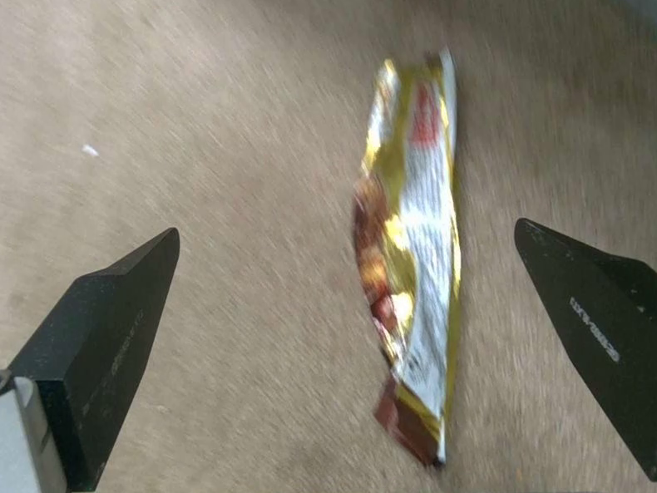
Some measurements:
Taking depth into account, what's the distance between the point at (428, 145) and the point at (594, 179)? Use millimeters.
Best guess: 106mm.
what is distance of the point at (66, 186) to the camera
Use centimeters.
It's roughly 37.2cm from the lens.
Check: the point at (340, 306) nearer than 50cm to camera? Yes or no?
Yes.
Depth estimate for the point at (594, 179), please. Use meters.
About 0.265m from the camera.
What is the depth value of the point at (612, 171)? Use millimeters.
Roughly 263mm from the viewpoint.
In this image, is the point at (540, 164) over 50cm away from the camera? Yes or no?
No.
